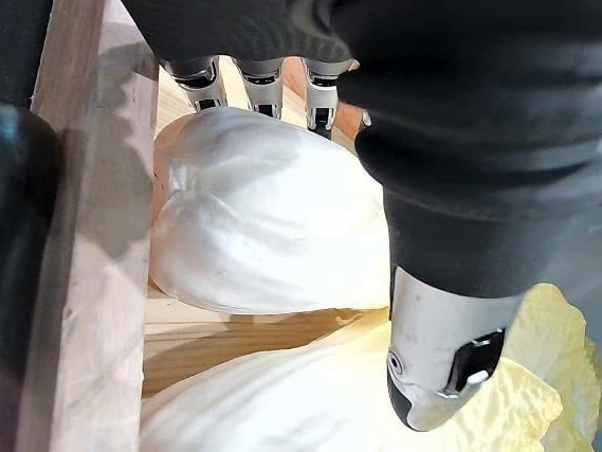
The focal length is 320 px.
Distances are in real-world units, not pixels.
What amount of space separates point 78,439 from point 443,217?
9.0 centimetres

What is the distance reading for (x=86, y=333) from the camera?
75 millimetres

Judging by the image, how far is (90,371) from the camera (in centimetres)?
7.5

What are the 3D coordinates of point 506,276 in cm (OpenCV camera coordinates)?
(4.2, 1.0, 6.5)

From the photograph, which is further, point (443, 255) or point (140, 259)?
point (140, 259)

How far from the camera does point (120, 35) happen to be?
0.317ft

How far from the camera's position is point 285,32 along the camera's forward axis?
75 mm

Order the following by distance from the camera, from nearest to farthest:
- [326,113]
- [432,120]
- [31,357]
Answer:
[432,120] → [31,357] → [326,113]

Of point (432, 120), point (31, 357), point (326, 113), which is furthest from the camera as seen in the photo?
point (326, 113)

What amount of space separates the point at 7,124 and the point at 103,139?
0.063 ft

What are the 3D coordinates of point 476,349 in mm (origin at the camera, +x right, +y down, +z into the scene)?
(41, 29, 74)

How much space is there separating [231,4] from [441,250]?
0.07m

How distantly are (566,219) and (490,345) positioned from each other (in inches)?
1.33

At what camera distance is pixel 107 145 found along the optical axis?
8.7 cm

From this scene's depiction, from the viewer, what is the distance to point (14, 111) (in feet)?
0.26

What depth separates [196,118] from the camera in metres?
0.11

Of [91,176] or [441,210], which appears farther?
[91,176]

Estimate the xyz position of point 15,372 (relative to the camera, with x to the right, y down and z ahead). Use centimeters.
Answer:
(-6.3, 3.2, 7.0)

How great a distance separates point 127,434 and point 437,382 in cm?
8.1

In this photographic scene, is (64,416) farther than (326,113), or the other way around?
(326,113)

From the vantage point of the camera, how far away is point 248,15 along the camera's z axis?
2.78 inches

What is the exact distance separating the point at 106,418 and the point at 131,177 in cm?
6.2

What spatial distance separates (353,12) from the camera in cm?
5.2
